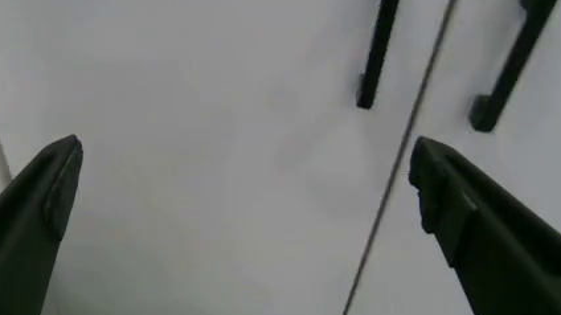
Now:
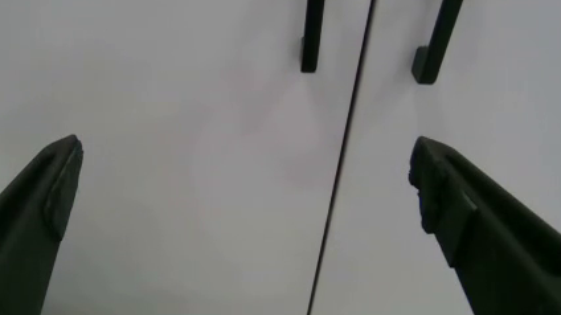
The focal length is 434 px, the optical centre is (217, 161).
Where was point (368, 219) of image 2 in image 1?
[406, 259]
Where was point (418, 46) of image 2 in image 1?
[479, 94]
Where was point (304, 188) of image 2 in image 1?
[344, 221]
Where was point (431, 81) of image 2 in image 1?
[489, 129]
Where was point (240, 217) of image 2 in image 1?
[275, 242]
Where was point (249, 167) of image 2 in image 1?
[292, 194]
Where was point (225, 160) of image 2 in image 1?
[269, 185]
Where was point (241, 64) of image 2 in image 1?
[297, 93]
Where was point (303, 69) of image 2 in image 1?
[359, 104]
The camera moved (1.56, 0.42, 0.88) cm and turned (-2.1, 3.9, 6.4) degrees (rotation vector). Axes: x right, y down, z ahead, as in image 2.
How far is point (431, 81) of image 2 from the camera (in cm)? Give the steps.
Match in image 1: (489, 129)
Lens distortion: small
With the camera's turn undone = (489, 129) rotated by (2.1, -3.9, -6.4) degrees = (445, 87)
Parallax in x = 445 - 431 = 14 px
Pixels from centre = 445 - 217 = 228 px
Depth = (focal length × move right - pixels from centre × move ahead) / parallax = (434 × 1.56 - 228 × 0.88) / 14 = (677.04 - 200.64) / 14 = 476.4 / 14 = 34.0 cm
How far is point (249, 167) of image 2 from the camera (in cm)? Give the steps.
Match in image 1: (292, 194)
Lens distortion: small
With the camera's turn undone = (292, 194) rotated by (2.1, -3.9, -6.4) degrees = (264, 171)
Parallax in x = 264 - 249 = 15 px
Pixels from centre = 264 - 217 = 47 px
Depth = (focal length × move right - pixels from centre × move ahead) / parallax = (434 × 1.56 - 47 × 0.88) / 15 = (677.04 - 41.36) / 15 = 635.68 / 15 = 42.4 cm
